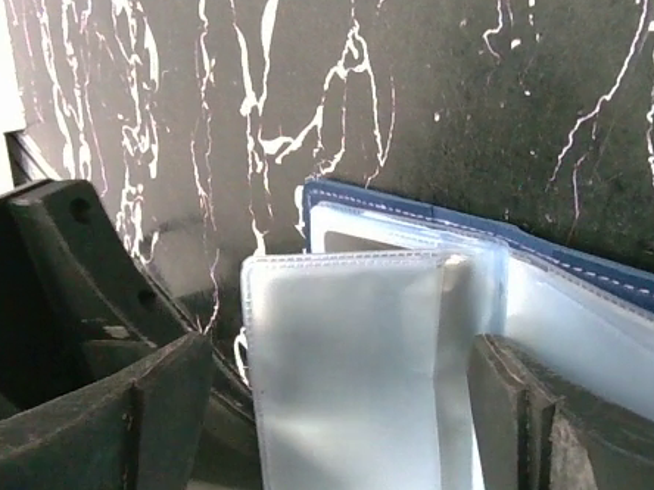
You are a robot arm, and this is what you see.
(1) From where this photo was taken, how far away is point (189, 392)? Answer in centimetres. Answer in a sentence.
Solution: The scene depth at point (189, 392) is 13.3 cm.
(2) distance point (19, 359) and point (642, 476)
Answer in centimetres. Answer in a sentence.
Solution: The distance of point (19, 359) from point (642, 476) is about 15.9 cm.
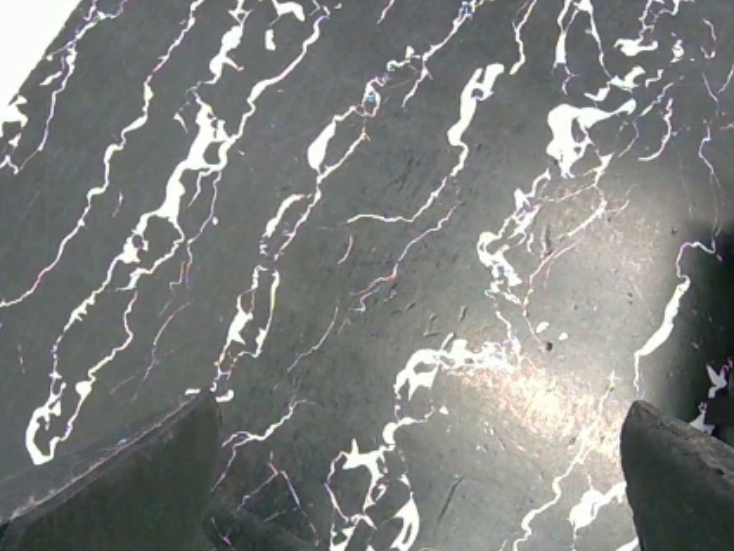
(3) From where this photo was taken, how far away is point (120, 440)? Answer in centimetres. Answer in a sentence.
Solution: The scene depth at point (120, 440) is 11.6 cm.
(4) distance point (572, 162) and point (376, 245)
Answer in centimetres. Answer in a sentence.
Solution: The distance of point (572, 162) from point (376, 245) is about 11.2 cm.
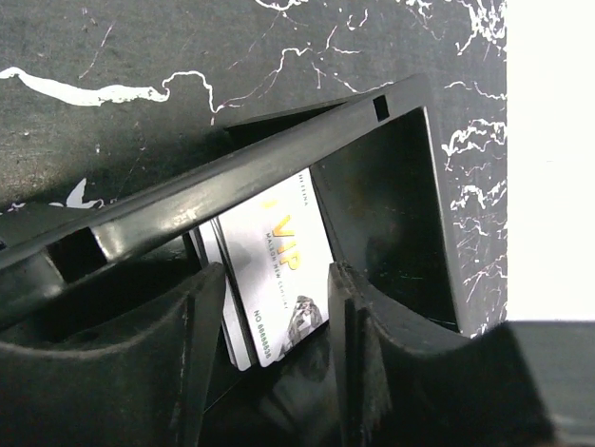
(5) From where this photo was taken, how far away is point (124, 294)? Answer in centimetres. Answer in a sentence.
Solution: The scene depth at point (124, 294) is 13.9 cm.
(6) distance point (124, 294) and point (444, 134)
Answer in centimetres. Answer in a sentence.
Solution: The distance of point (124, 294) from point (444, 134) is about 27.0 cm.
